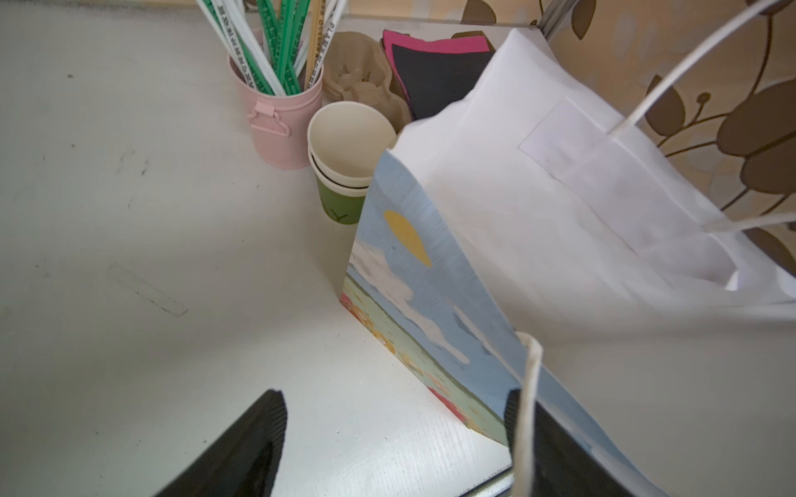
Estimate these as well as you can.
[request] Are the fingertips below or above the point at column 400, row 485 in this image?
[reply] above
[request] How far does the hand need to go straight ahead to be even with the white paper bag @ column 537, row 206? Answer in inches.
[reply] 5.1in
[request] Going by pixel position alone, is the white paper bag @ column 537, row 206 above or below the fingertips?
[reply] above
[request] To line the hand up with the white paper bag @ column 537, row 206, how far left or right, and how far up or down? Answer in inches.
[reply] right 4.1in / up 0.9in
